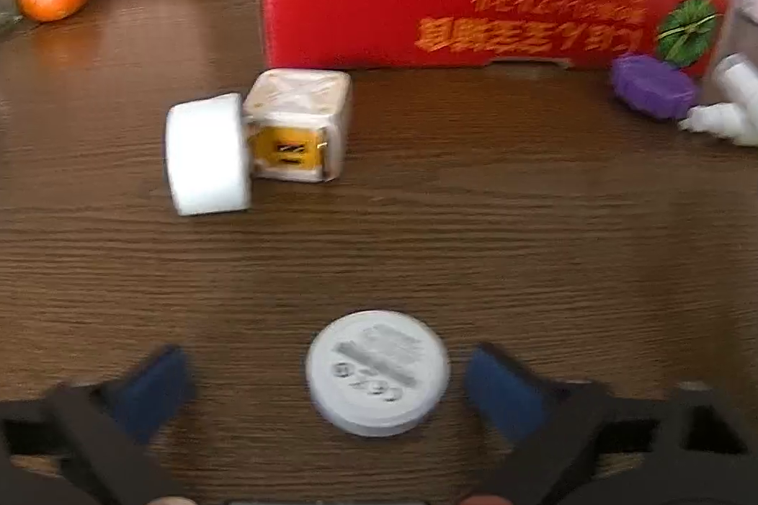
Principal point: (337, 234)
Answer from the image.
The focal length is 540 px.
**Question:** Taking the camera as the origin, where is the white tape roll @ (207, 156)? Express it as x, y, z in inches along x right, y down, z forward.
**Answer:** (-1.7, -0.9, 7.3)

